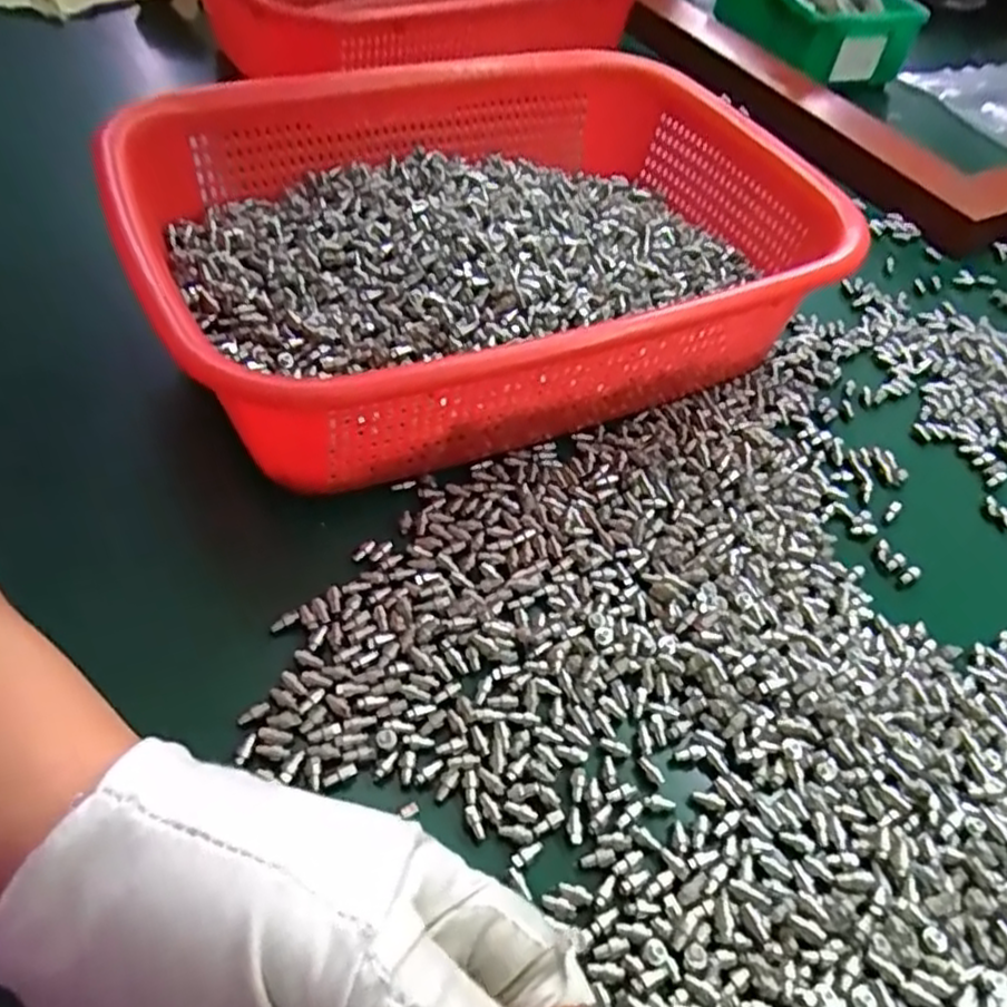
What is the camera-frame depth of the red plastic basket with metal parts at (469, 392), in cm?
35.8
